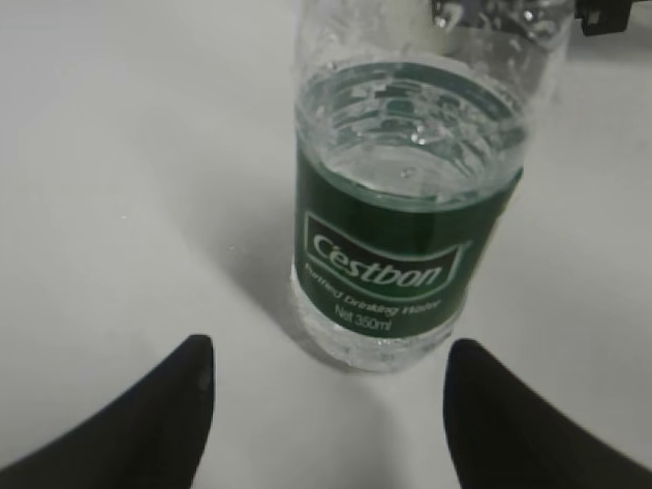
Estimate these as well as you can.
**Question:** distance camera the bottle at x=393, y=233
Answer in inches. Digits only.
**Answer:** 4.5

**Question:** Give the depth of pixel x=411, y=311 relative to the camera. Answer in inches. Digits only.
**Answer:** 5.4

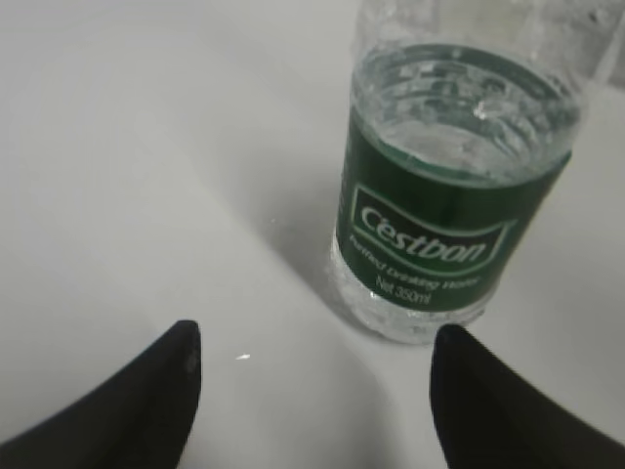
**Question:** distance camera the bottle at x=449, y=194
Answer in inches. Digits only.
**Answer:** 4.3

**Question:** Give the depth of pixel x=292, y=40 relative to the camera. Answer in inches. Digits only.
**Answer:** 12.3

